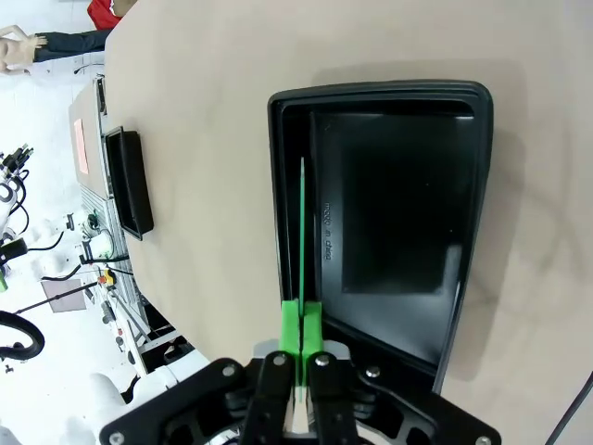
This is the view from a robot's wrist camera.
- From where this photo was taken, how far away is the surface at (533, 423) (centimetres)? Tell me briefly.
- Somewhere near 15.0 centimeters.
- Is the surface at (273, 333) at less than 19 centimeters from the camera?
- nope
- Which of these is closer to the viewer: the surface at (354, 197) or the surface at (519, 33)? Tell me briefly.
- Looks like the surface at (519, 33).
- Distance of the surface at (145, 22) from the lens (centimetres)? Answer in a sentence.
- The depth is 38.6 centimeters.
